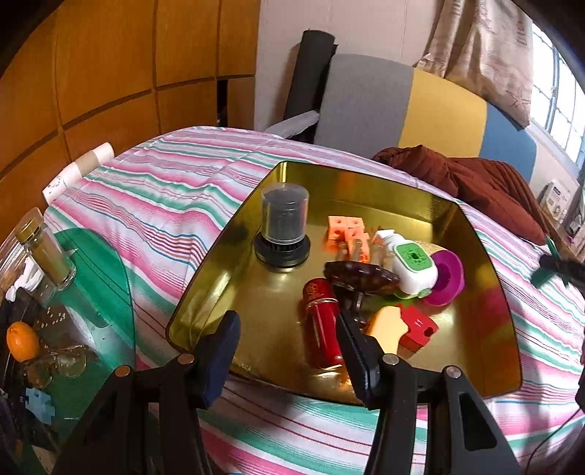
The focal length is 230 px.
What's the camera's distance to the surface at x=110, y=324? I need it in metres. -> 0.158 m
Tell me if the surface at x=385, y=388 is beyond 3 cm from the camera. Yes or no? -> yes
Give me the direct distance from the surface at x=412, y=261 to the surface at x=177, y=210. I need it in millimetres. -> 296 mm
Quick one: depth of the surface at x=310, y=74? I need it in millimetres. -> 834 mm
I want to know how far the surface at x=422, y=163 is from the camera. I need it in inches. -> 16.0 in
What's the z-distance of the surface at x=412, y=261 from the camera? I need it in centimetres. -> 17.8 cm
